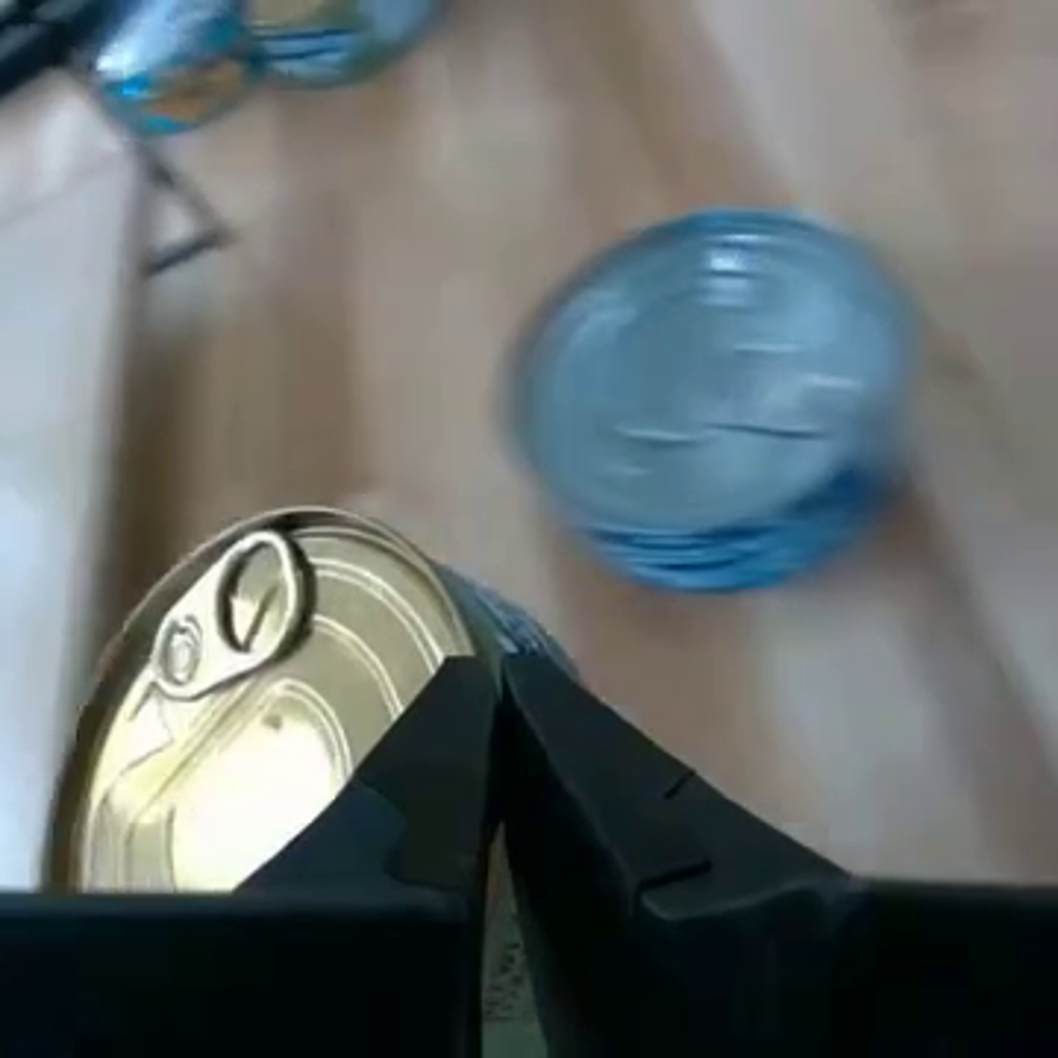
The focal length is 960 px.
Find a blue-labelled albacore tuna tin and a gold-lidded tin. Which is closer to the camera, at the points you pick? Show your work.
Blue-labelled albacore tuna tin: at (715, 354), depth ≈ 20.5 cm
Gold-lidded tin: at (283, 645), depth ≈ 14.6 cm
Depths: 14.6 < 20.5
Closer: gold-lidded tin
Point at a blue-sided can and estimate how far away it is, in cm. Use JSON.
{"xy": [330, 60], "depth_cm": 38.0}
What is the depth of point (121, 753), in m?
0.16
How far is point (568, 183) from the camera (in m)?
0.30
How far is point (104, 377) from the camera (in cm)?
29.2
